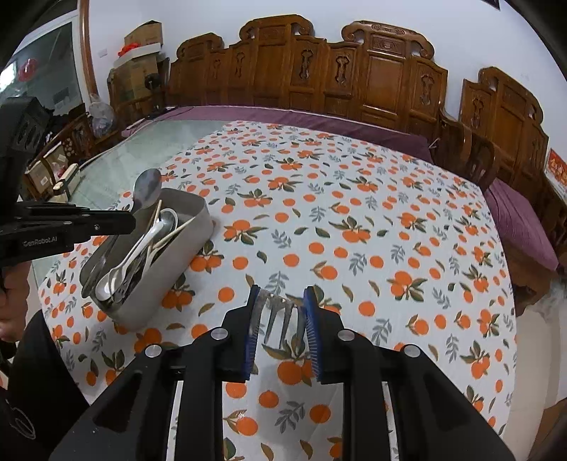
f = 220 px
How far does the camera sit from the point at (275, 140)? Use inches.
21.7

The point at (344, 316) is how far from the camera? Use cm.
23.3

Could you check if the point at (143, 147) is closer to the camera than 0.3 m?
Nope.

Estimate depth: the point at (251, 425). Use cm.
15.3

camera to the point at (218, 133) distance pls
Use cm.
60.9

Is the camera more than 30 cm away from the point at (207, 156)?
Yep.

